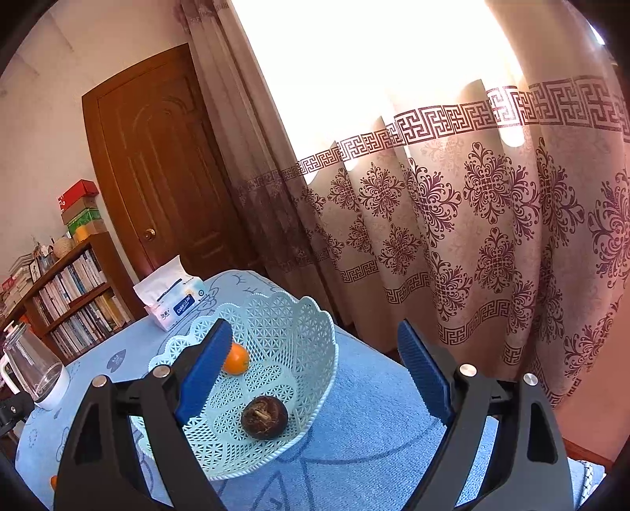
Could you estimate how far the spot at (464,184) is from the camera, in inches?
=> The camera is 12.5 inches from the spot at (464,184).
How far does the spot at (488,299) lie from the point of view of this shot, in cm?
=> I'd say 41.2 centimetres.
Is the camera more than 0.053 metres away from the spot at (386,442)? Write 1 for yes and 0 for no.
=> 1
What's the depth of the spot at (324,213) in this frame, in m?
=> Estimated at 0.767 metres.
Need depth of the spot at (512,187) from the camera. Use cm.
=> It's roughly 21.7 centimetres from the lens.
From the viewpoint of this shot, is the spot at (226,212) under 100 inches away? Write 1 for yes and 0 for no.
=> 1
